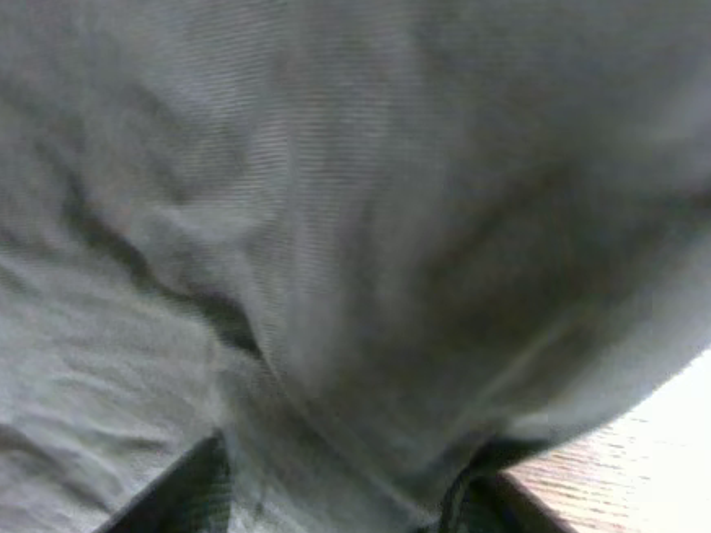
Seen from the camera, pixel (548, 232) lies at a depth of 7cm.
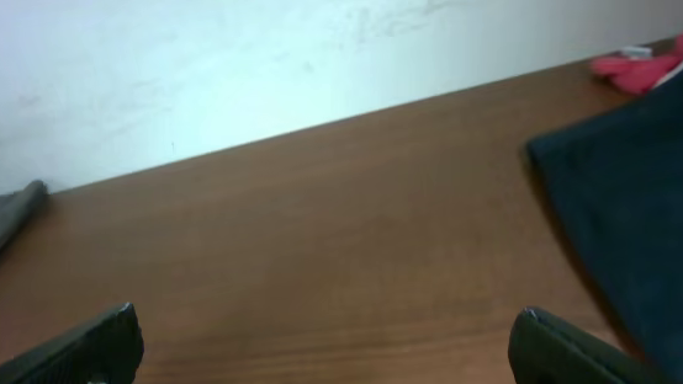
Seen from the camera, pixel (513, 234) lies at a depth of 38cm.
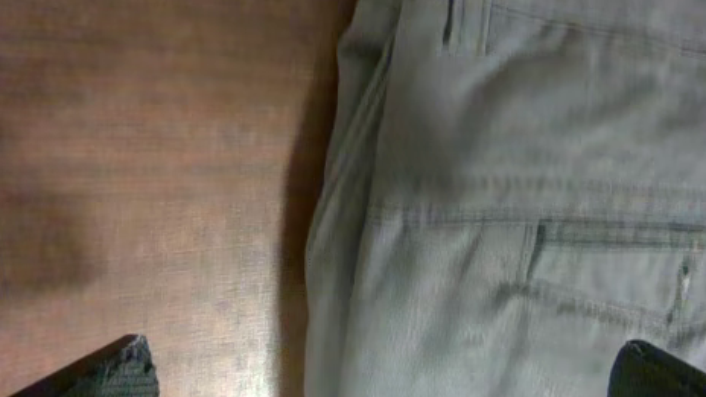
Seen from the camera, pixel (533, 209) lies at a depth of 13cm.
